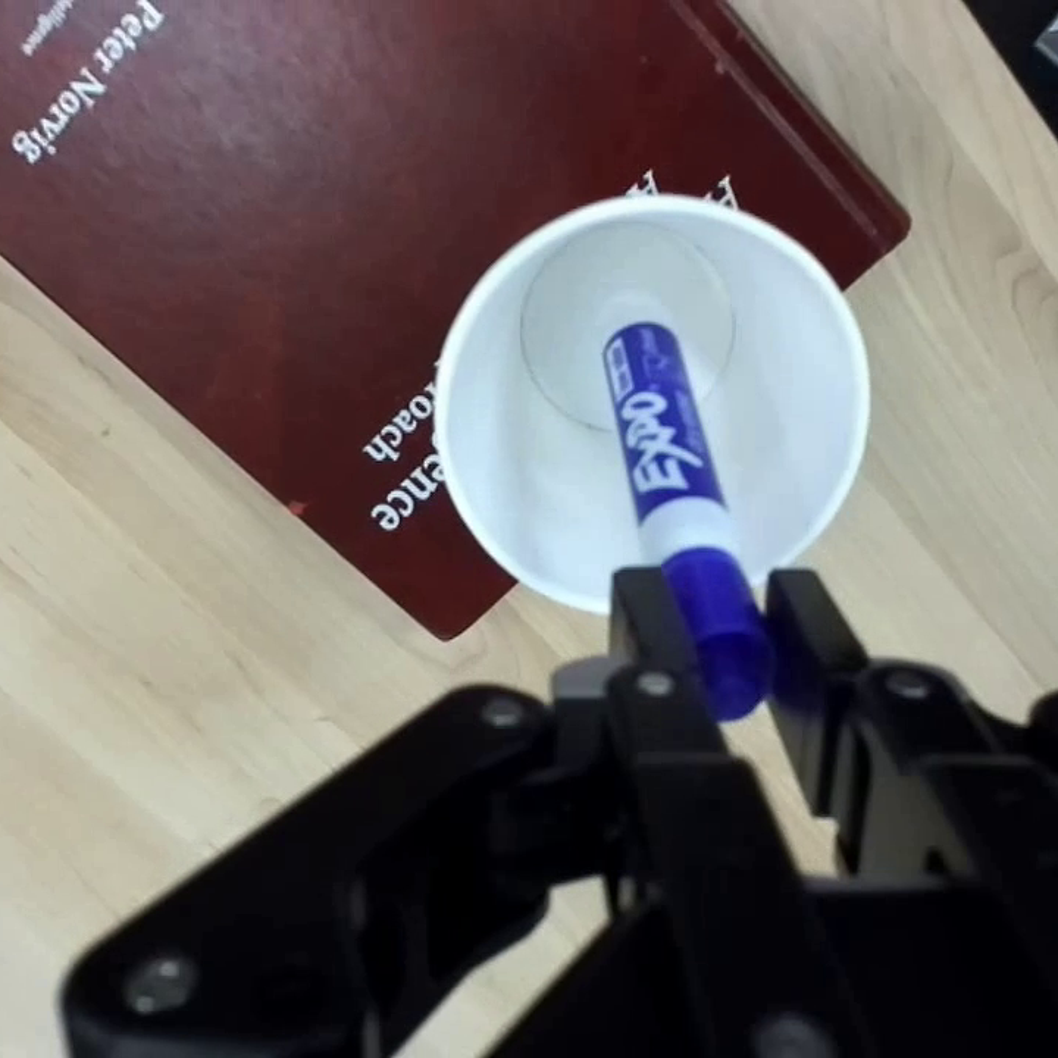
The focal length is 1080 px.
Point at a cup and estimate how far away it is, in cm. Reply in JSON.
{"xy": [660, 259], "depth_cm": 26.7}
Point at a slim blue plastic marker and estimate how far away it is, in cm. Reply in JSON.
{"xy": [686, 526], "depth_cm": 18.4}
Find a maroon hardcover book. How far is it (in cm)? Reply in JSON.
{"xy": [256, 171], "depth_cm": 30.7}
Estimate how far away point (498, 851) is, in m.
0.119
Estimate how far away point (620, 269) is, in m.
0.269
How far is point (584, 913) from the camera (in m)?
0.460
